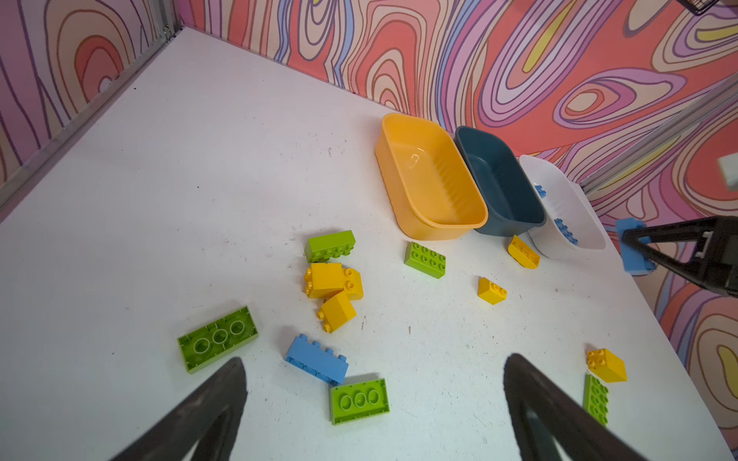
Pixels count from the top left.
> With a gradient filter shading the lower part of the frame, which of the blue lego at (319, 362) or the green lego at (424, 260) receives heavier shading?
the blue lego
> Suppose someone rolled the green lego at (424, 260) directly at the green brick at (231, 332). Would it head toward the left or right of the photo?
left
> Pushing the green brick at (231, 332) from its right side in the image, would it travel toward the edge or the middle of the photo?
the edge
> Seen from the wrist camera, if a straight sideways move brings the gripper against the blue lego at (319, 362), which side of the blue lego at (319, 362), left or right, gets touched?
right
